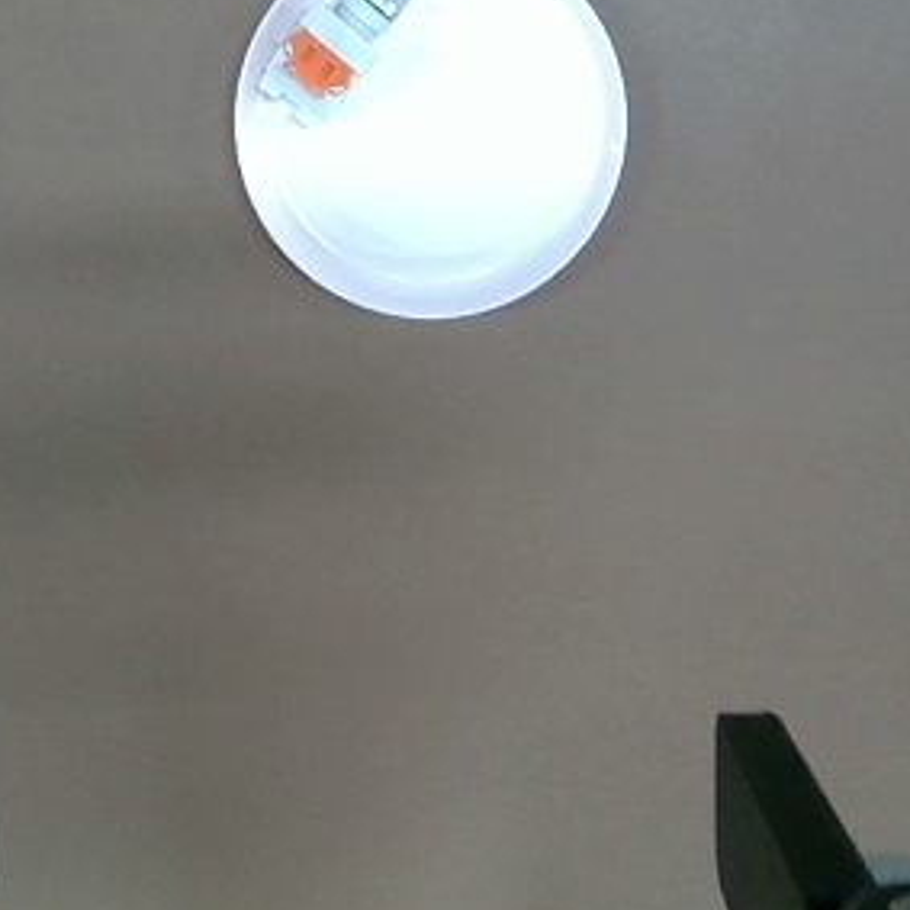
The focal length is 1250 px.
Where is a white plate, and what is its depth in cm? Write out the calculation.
Location: (506, 200)
Endpoints: (239, 74), (620, 169)
Size in the image = √((620 - 239)² + (169 - 74)²) = 393 px
Real size ≈ 18.4 cm
Depth = focal length × real size / size in the image = 1250 × 18.4 / 393 = 58.5 cm
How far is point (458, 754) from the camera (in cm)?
65.7
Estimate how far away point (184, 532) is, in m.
0.64
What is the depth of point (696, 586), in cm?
64.0
